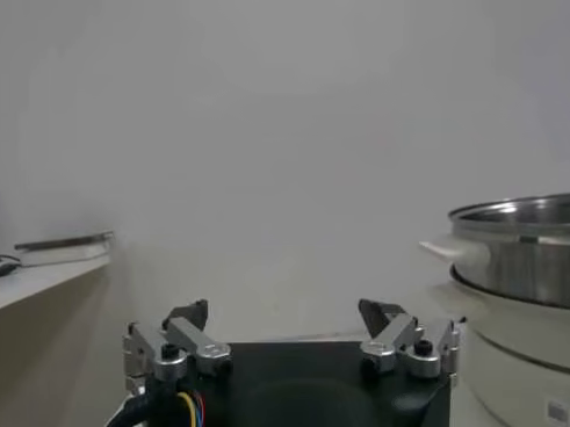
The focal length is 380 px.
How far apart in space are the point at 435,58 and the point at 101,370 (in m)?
0.818

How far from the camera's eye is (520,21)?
0.649m

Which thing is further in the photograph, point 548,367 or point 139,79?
point 139,79

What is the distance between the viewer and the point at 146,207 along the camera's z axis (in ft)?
2.220

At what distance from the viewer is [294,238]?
2.221 feet

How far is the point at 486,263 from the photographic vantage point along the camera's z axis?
38.1 centimetres

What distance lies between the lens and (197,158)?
0.671 meters

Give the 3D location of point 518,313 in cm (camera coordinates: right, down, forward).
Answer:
(21.3, 9.2, 35.7)

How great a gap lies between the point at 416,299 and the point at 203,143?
0.466 m

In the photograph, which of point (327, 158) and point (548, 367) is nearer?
point (548, 367)

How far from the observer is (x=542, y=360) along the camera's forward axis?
0.352 meters

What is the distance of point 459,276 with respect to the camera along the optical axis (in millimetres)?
431

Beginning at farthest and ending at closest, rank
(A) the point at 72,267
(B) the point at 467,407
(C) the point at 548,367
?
(A) the point at 72,267, (B) the point at 467,407, (C) the point at 548,367

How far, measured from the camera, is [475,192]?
26.36 inches

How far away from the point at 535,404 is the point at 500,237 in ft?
0.510

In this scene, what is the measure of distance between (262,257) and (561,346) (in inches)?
17.43

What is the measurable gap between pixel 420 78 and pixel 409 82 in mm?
21

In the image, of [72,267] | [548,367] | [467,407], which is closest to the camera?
[548,367]

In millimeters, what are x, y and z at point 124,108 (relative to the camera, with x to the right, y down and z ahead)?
(-288, -188, 668)

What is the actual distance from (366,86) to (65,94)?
1.756ft

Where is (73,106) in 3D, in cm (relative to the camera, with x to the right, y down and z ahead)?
(-38.3, -19.4, 66.8)

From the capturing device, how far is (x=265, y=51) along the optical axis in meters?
0.659
